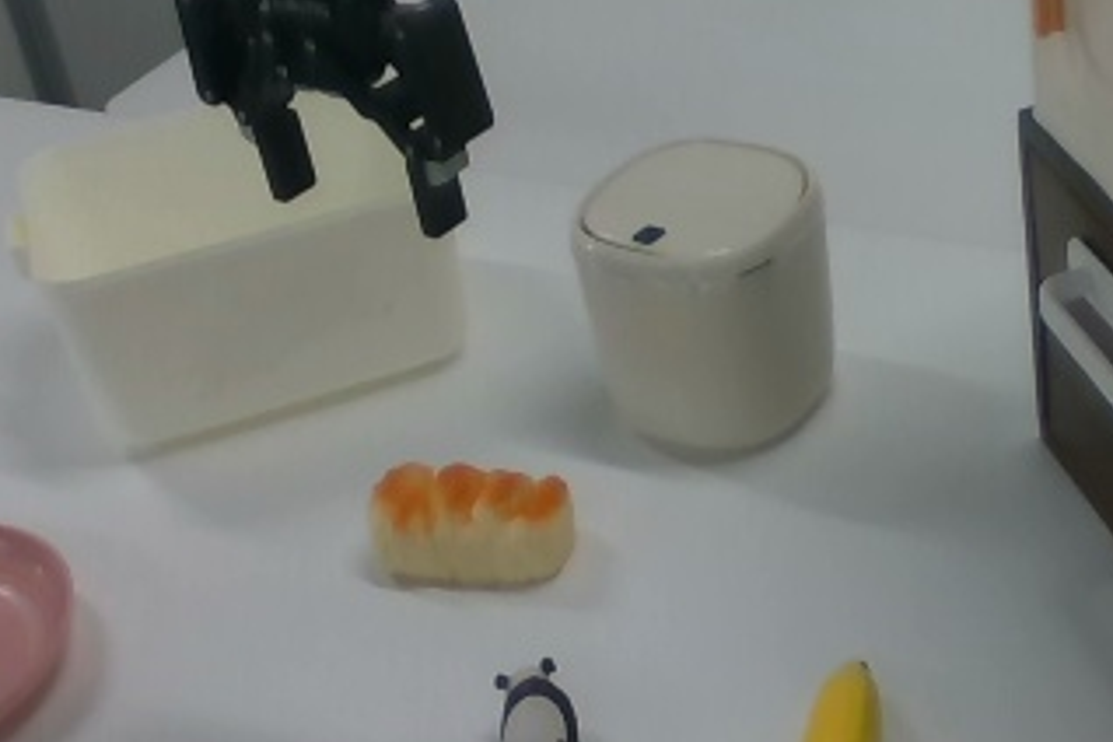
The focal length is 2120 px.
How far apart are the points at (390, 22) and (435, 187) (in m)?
0.072
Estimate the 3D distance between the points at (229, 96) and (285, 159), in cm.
3.6
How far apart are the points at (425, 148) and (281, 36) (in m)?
0.077
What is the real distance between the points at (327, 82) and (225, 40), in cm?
6.9
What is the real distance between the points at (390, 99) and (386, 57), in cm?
2.1
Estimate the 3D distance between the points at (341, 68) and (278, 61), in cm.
4.5
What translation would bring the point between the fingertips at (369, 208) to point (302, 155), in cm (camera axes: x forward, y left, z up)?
2.2, 3.3, 2.4
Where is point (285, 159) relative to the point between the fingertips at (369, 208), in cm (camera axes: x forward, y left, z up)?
1.4, 3.9, 2.2
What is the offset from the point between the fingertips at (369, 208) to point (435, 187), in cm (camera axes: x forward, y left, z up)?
-4.6, -3.5, 0.6
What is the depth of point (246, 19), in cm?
87.9
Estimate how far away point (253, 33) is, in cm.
86.7
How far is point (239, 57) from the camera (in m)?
0.927
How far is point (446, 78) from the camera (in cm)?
83.7
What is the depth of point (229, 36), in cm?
91.1
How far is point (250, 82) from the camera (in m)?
0.890
